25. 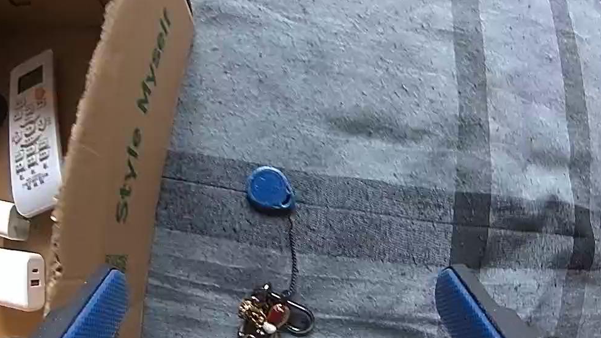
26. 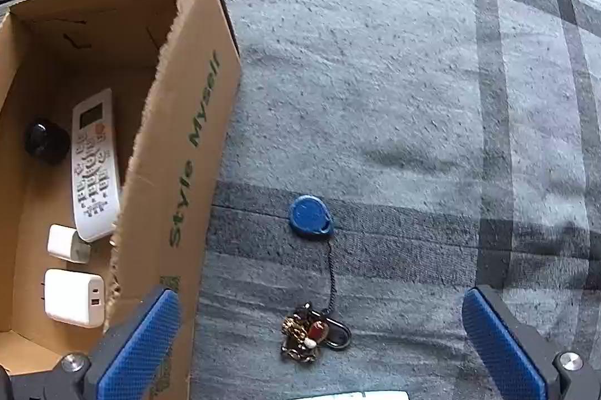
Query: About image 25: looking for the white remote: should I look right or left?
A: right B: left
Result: B
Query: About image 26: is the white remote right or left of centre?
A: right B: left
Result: B
